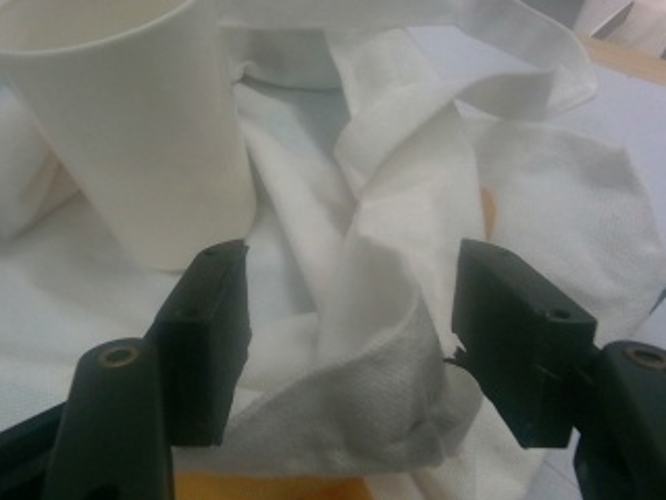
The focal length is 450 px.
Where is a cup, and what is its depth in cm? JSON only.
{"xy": [111, 65], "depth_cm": 11.8}
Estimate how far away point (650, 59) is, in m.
0.39
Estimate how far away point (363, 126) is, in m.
0.17
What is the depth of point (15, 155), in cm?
18.2
